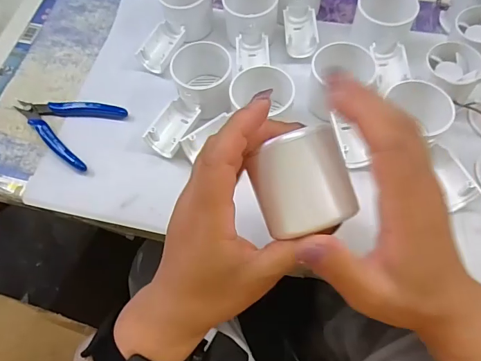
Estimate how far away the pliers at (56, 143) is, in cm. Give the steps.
Edges: (16, 109), (126, 110)
Actual span parallel to the image plane ≈ 11.7 cm
Span in pixels = √((126 − 16)² + (110 − 109)²) = 110 px
Focal length ≈ 400 px
Distance from the camera = focal length × actual span ÷ span in pixels = 400 × 11.7 ÷ 110 = 42.5 cm
